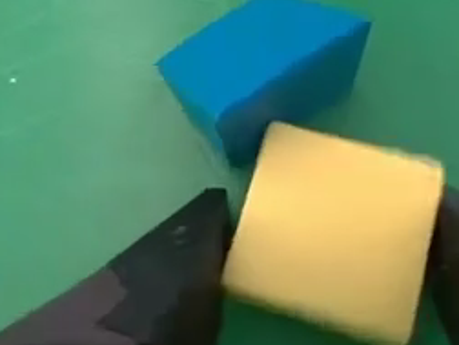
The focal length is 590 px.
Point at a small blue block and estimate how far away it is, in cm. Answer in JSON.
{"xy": [268, 64], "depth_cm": 9.3}
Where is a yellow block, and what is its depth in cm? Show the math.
Location: (328, 252)
Opposite edges: (242, 212), (424, 258)
Apparent size = sqrt((424 - 242)^2 + (258 - 212)^2) = 188 px
Real size ≈ 2.9 cm
Distance = focal length * real size / apparent size = 590 * 2.9 / 188 = 9.1 cm
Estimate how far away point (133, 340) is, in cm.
5.8
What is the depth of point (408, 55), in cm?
11.4
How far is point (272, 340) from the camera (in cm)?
9.9
